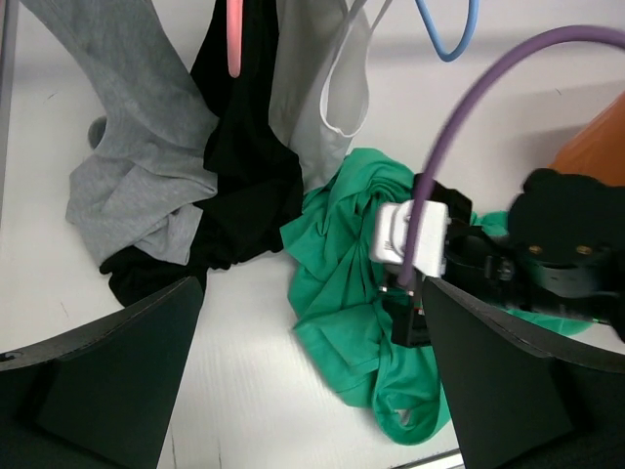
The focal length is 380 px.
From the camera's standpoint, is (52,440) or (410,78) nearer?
(52,440)

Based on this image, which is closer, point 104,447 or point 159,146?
point 104,447

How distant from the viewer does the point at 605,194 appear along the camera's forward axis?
19.4 centimetres

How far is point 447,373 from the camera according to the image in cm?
12.4

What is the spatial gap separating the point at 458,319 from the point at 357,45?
0.219m

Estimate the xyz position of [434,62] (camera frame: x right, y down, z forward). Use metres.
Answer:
(0.177, -0.264, 0.564)

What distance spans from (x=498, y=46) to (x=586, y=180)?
49.5 centimetres

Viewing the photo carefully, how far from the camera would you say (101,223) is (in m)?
0.373

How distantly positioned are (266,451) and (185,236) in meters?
0.222

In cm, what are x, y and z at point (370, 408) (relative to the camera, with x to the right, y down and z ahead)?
(5.7, 17.2, 38.9)

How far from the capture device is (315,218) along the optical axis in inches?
15.97

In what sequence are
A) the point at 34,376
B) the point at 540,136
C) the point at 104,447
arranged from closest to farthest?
1. the point at 34,376
2. the point at 104,447
3. the point at 540,136

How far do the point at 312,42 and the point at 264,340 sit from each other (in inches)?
11.24

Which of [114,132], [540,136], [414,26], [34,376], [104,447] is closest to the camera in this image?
[34,376]

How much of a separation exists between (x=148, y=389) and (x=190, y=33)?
55.2cm

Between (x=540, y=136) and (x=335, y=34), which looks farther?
(x=540, y=136)

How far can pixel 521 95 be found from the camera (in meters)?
0.563

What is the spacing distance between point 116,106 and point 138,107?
0.73 inches

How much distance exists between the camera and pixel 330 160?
0.374 meters

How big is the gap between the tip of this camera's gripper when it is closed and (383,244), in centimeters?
11.0

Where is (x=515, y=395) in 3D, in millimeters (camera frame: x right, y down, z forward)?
(43, 33, 82)

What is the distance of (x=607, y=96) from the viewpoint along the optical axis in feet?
1.916

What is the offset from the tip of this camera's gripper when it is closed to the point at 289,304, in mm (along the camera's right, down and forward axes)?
(-25, 52, 265)

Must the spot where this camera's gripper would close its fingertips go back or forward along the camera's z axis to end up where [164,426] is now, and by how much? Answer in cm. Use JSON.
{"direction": "back", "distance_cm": 3.3}

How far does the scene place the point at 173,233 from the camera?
0.375 metres

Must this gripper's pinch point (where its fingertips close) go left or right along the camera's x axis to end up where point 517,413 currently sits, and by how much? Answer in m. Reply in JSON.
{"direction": "right", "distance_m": 0.045}

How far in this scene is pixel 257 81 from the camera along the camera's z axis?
0.308 metres
